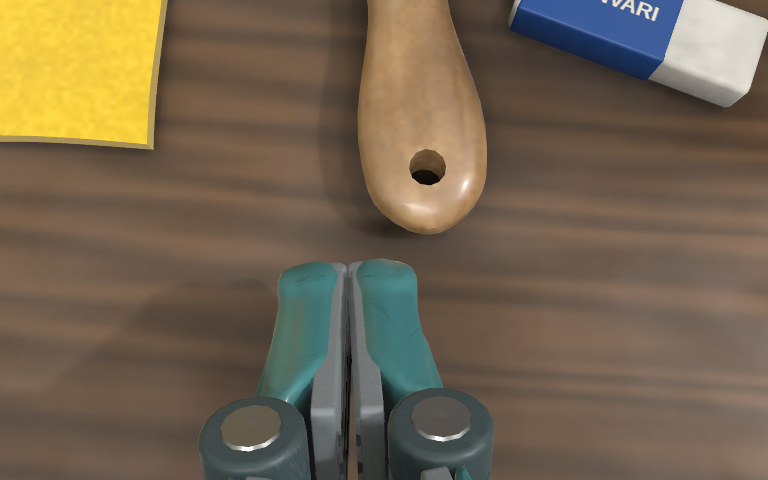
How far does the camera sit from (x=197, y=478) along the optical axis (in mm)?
164

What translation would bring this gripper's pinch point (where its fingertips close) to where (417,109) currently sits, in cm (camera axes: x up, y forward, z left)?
(5.2, 3.3, -1.4)

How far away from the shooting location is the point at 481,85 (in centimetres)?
18.6

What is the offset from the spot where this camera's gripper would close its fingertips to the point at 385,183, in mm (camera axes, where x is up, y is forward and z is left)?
(34, 31, -7)

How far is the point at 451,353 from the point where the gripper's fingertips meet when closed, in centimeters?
4.4

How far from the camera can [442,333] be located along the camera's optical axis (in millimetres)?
172

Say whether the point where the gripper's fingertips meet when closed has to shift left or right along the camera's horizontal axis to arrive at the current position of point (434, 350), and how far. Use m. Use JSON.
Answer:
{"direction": "right", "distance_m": 0.019}

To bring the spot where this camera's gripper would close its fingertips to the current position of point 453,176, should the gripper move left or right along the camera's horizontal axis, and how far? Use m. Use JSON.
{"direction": "right", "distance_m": 0.023}

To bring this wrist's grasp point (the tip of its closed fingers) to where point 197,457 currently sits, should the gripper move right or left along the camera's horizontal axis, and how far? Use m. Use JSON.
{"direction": "left", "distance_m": 0.037}

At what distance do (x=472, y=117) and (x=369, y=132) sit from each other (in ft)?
0.08

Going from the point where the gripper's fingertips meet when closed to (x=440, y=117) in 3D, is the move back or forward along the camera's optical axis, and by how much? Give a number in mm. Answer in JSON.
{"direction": "forward", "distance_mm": 33}

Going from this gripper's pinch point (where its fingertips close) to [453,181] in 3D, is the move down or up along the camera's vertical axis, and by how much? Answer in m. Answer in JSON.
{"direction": "up", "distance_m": 0.035}

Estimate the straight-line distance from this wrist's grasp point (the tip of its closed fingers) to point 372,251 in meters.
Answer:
0.05

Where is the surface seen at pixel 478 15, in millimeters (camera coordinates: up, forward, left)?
(60, 191, -25)

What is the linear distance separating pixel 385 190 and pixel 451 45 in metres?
0.04

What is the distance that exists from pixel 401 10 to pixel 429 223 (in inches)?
2.12

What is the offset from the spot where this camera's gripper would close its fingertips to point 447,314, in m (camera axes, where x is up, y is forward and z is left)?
(0.003, 0.039, -0.022)

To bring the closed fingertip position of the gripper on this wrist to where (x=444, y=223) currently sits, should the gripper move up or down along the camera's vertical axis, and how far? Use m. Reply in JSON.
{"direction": "up", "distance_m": 0.025}

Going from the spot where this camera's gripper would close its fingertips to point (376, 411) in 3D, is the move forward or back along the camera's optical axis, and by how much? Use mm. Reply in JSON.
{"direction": "back", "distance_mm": 32}

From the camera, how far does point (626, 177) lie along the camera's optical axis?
182 millimetres
